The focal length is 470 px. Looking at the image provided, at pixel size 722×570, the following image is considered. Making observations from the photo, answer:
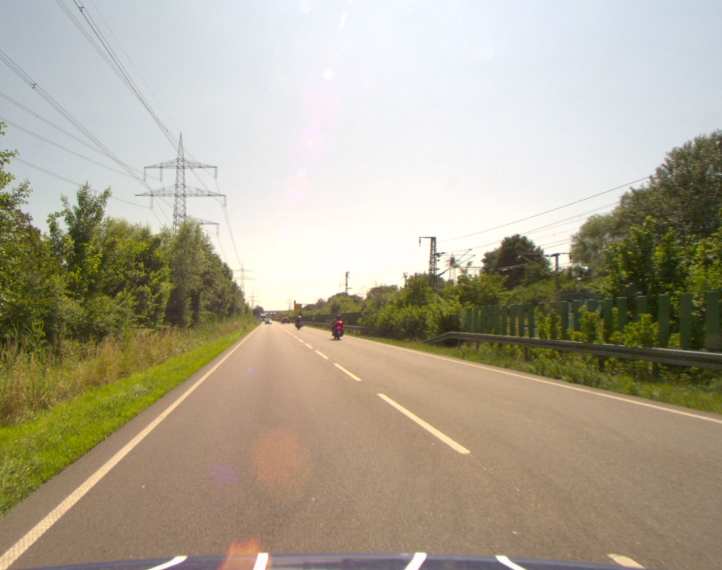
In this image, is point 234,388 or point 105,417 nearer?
point 105,417

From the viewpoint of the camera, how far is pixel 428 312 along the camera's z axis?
3031 centimetres

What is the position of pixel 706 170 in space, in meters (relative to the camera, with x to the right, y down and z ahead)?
(31.96, -10.60, 53.84)

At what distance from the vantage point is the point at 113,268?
781 inches

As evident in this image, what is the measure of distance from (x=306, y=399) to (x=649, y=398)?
638 cm

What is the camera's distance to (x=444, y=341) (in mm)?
26449

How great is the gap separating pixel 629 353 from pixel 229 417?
393 inches

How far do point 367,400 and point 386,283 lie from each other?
35817mm

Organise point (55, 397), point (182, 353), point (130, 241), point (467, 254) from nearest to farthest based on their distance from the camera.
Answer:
point (55, 397)
point (182, 353)
point (130, 241)
point (467, 254)

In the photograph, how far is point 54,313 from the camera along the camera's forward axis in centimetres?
1417

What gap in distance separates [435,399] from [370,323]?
25.6 metres

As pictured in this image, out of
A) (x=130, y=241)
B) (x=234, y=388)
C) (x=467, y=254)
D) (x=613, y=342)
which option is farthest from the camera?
(x=467, y=254)

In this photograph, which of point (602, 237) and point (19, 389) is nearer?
point (19, 389)

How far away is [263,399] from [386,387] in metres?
3.03

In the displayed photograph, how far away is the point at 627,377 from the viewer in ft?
44.7

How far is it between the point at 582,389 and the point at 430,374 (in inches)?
143

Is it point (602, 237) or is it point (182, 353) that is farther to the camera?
point (602, 237)

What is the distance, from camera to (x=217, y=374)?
1319cm

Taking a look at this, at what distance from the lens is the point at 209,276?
115 feet

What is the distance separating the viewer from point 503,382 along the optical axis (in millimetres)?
11963

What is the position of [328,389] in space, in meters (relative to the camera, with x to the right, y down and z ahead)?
(-0.82, 2.37, 10.39)

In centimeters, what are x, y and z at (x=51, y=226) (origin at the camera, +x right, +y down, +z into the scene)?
(-1413, -276, 1907)

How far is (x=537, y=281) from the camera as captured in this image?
75932 millimetres
